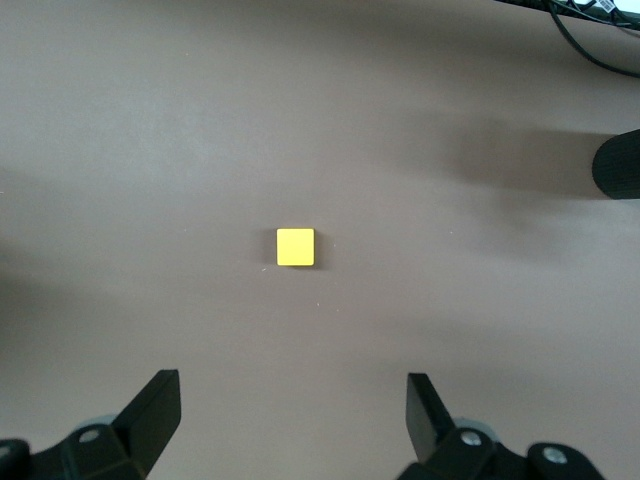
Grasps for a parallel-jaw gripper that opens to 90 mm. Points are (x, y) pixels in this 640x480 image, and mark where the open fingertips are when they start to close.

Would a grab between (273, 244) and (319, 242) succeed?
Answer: Yes

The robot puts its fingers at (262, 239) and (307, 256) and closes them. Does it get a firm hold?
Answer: No

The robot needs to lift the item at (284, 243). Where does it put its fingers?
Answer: [[273, 244], [319, 244]]

